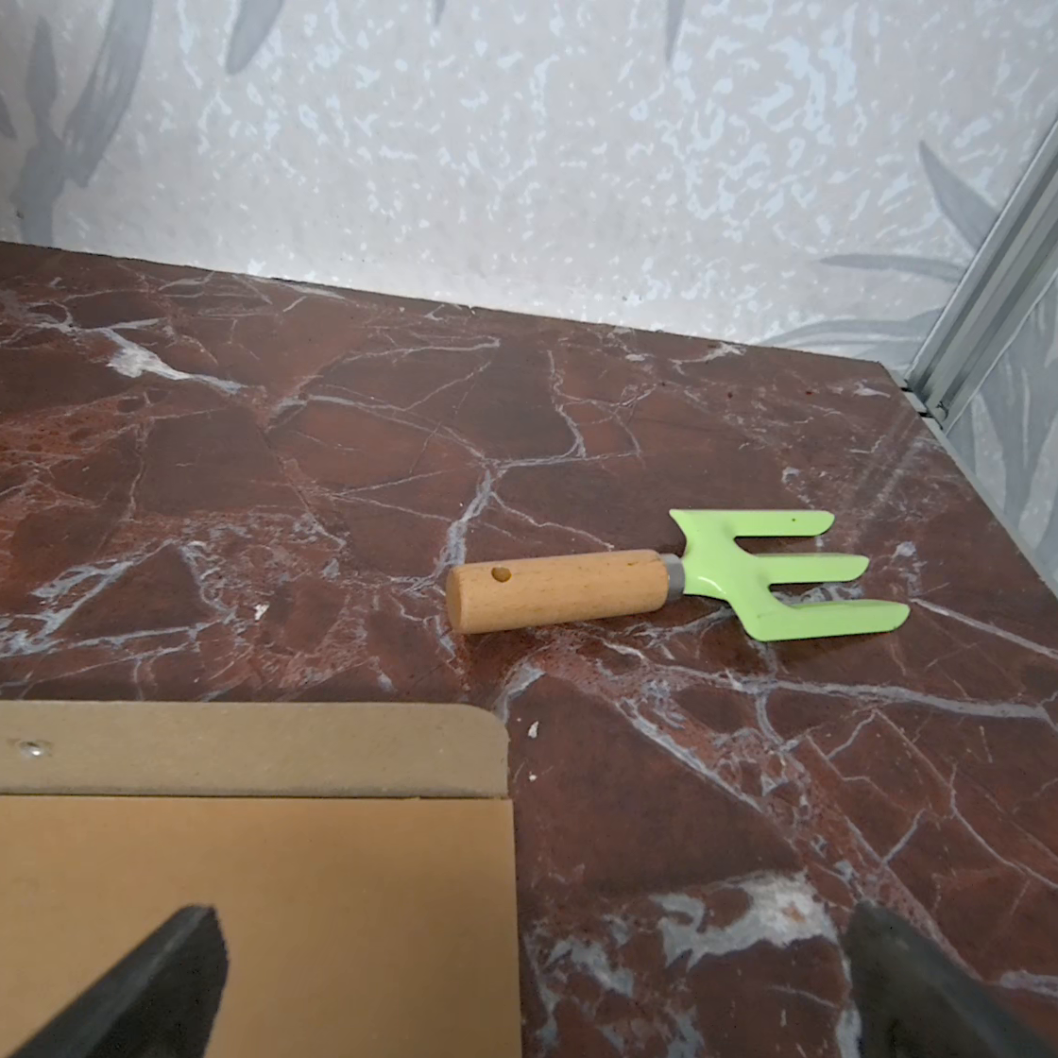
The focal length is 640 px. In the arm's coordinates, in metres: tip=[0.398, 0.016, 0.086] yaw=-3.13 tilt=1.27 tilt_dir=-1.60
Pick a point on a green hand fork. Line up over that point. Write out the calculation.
Green hand fork: at (565, 588)
Where the gripper would land: (494, 1056)
Error right in the picture ≈ 0.017 m
Error up in the picture ≈ 0.125 m
Picture right, in the arm's axes = (cos(yaw), sin(yaw)) = (cos(-3.13), sin(-3.13)) = (-1.000, -0.012)
Picture up, in the arm's axes = (-sin(yaw), cos(yaw)) = (0.012, -1.000)
Move = error right × picture right + error up × picture up = 0.017 × (-1.000, -0.012) + 0.125 × (0.012, -1.000) = (-0.016, -0.125) m
New position = tip + move = (0.398, 0.016) + (-0.016, -0.125) = (0.382, -0.109) m
Distance to move = √((-0.016)² + (-0.125)²) = 0.126 m
Lined up to begin with (within 0.02 m)? 0.126 ≥ 0.02, so no
